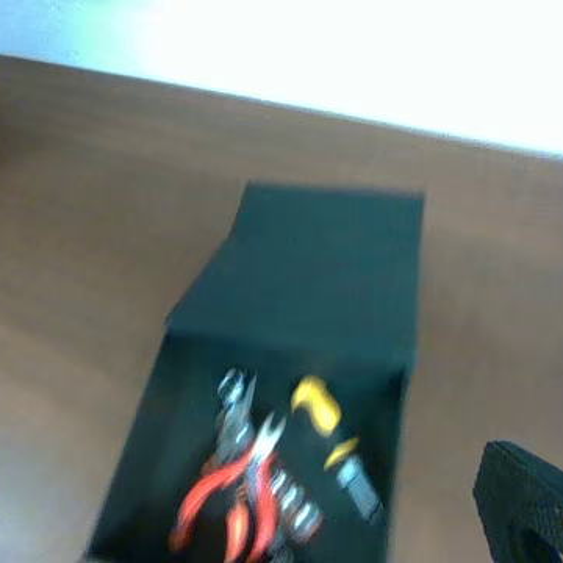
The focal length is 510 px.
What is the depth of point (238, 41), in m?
0.652
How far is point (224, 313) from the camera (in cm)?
42.6
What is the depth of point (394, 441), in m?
0.399
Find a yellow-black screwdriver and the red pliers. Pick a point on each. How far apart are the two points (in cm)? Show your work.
Yellow-black screwdriver: pixel (310, 398), depth ≈ 41.9 cm
Red pliers: pixel (252, 466), depth ≈ 39.4 cm
Gap in the image plane ≈ 6.8 cm
Depth gap = 41.9 − 39.4 = 2.5 cm
Total distance = √(gap in the image plane² + depth gap²) = √(6.8² + 2.5²) = 7.2 cm
